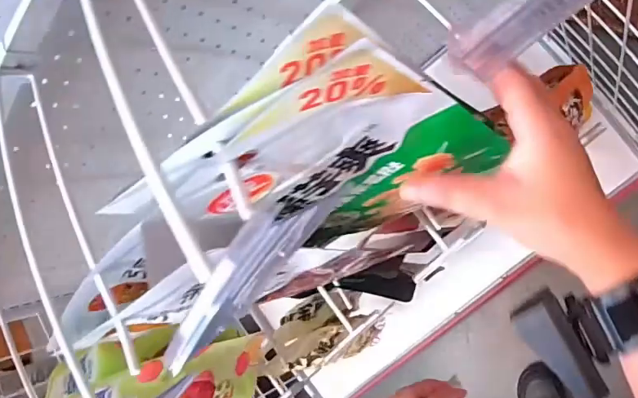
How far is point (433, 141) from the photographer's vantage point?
9.86 inches

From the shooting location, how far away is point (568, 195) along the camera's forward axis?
0.750 feet

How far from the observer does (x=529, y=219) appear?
233 millimetres

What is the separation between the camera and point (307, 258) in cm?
29.8

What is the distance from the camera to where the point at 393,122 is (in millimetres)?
222
